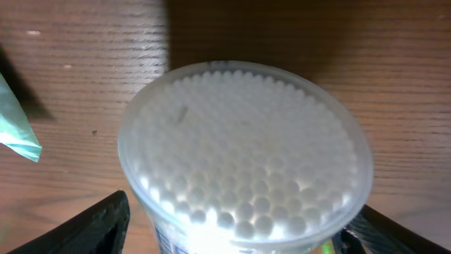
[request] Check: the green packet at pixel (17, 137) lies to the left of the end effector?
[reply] Yes.
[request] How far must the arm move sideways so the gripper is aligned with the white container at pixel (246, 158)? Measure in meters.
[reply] Right: 0.008 m.
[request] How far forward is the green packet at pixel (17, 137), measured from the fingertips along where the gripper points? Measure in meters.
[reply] 0.032 m.
